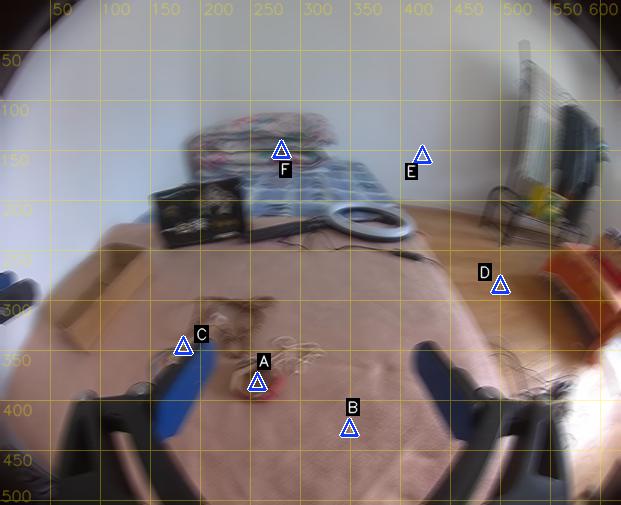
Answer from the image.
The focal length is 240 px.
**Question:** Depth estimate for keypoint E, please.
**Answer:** 151 centimetres.

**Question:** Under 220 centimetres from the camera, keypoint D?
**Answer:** Yes.

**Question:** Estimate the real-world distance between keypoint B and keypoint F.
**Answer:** 121 centimetres.

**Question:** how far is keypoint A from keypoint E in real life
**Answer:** 183 centimetres.

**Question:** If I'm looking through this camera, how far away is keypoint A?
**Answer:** 28 centimetres.

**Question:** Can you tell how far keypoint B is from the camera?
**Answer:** 24 centimetres.

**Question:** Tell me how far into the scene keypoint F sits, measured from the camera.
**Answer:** 111 centimetres.

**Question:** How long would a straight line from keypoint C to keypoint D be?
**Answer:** 137 centimetres.

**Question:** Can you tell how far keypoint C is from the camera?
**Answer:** 32 centimetres.

